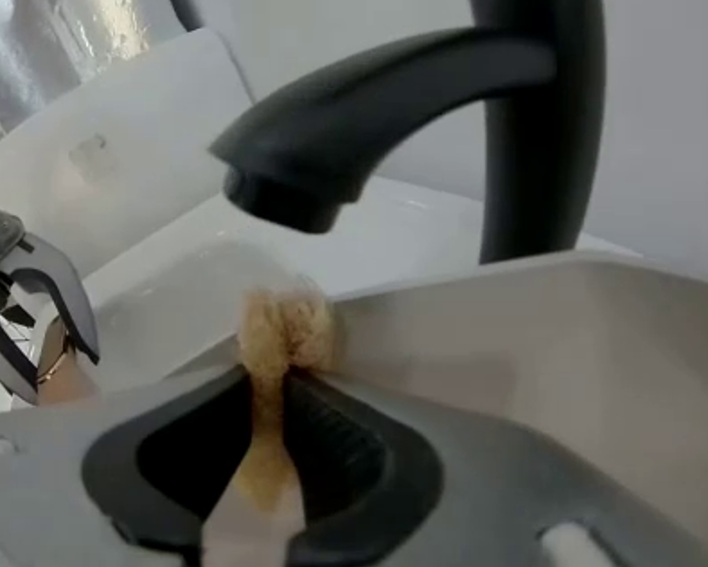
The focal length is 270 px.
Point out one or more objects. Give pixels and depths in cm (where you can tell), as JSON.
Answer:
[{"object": "tap", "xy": [507, 42]}, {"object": "sponge", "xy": [283, 332], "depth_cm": 11.4}]

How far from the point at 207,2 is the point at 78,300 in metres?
0.425

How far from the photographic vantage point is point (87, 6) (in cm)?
13.7

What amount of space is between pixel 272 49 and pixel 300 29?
65 millimetres

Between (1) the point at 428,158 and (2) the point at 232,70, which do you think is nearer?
(1) the point at 428,158

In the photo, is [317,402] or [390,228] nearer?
[317,402]

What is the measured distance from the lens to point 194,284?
0.208 metres

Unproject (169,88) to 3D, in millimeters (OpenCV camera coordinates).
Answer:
(-240, -266, 250)

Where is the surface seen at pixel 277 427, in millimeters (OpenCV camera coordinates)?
(-29, 62, 109)

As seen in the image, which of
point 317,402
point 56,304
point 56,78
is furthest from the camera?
point 56,78

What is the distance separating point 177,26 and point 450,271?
51.8cm

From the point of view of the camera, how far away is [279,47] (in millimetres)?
222

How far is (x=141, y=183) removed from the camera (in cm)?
27.9

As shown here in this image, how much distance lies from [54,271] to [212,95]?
0.321 m

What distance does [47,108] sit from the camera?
0.521 ft

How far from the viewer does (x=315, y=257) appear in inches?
7.65

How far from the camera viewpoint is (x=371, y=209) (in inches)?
8.10

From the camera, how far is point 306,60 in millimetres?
216
